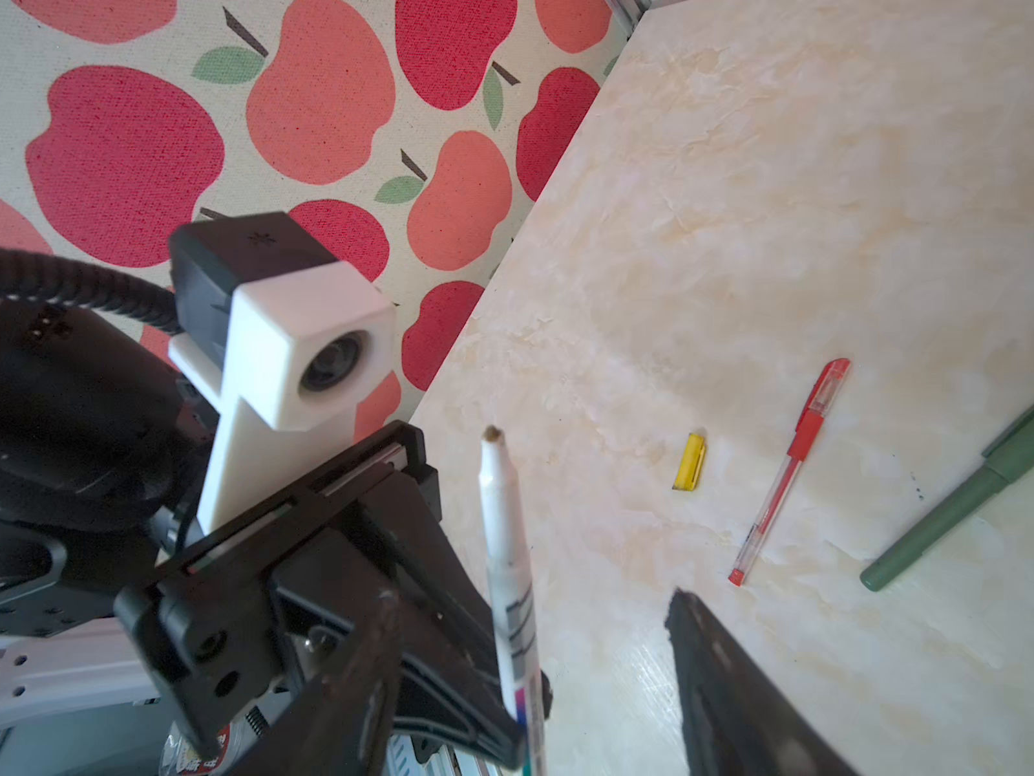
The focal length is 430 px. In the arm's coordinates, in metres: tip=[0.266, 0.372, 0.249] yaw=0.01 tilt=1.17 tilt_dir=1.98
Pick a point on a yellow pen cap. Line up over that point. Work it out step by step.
Yellow pen cap: pixel (690, 462)
Where the gripper would land: (817, 650)
Offset right in the picture ≈ -0.048 m
Offset up in the picture ≈ 0.113 m
Picture right, in the arm's axes = (cos(yaw), sin(yaw)) = (cos(0.01), sin(0.01)) = (1.000, 0.010)
Picture up, in the arm's axes = (-sin(yaw), cos(yaw)) = (-0.010, 1.000)
Move = offset right · picture right + offset up · picture up = -0.048 · (1.000, 0.010) + 0.113 · (-0.010, 1.000) = (-0.049, 0.113) m
Goal = tip + move = (0.266, 0.372) + (-0.049, 0.113) = (0.217, 0.485) m
Distance to move = √((-0.049)² + 0.113²) = 0.123 m
Lined up to begin with (within 0.02 m)? 0.123 ≥ 0.02, so no
